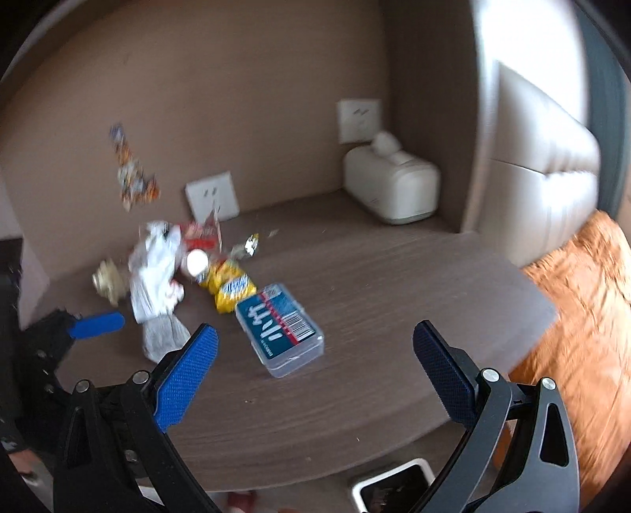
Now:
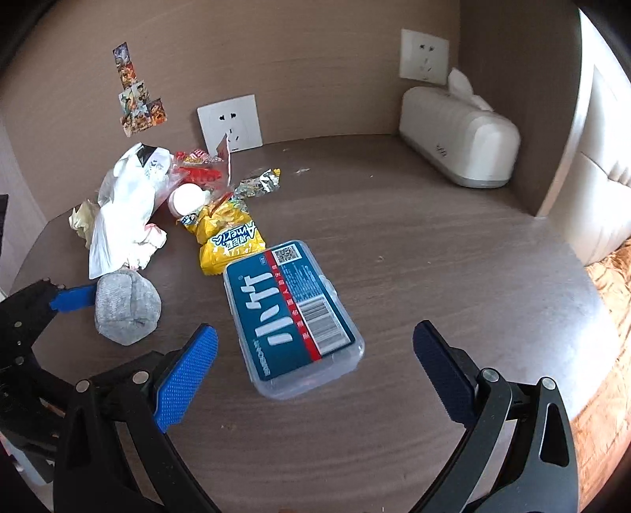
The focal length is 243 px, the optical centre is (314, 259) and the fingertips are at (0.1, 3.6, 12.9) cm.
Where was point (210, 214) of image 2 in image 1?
[215, 272]
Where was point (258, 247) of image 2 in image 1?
[252, 291]
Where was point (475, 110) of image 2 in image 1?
[395, 166]
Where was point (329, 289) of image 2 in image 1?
[299, 308]
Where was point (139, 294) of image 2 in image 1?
[177, 329]
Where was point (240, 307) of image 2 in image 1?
[249, 325]
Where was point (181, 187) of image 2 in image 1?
[190, 254]
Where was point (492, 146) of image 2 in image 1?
[412, 190]
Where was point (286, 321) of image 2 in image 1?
[277, 327]
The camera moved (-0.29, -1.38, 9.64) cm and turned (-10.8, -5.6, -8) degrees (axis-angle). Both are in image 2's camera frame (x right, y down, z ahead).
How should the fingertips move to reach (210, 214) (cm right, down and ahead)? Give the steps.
Same point in image 1: (215, 272)
Lens distortion: small
Corrected for the turn = (215, 272) rotated by (10.8, 5.6, 8) degrees = (243, 214)
Parallax in x = 243 - 210 = 33 px
Pixels from centre = 243 - 314 = -71 px
Depth = (focal length · move right - pixels from centre · move ahead) / parallax = (243 · (-0.29) - (-71) · 9.64) / 33 = (-70.47 - (-684.44)) / 33 = 613.97 / 33 = 18.6 cm
Right of the camera ≈ -8.6 cm
Down from the camera ≈ -3.7 cm
Offset = (right, down, depth) - fingertips = (-8.6, -3.7, 18.6) - (0.1, 3.6, 12.9) = (-8.7, -7.3, 5.7) cm
Is that point where the fingertips would close? no
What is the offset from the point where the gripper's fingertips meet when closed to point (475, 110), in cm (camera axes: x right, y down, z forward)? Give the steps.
Same point in image 1: (395, 166)
Lens distortion: too large to triangulate
Depth by eye ≈ 17.8 cm
Right of the camera ≈ 17.1 cm
Down from the camera ≈ -15.8 cm
Offset = (right, down, depth) - fingertips = (17.1, -15.8, 17.8) - (0.1, 3.6, 12.9) = (17.0, -19.4, 4.9) cm
Is that point where the fingertips would close? no
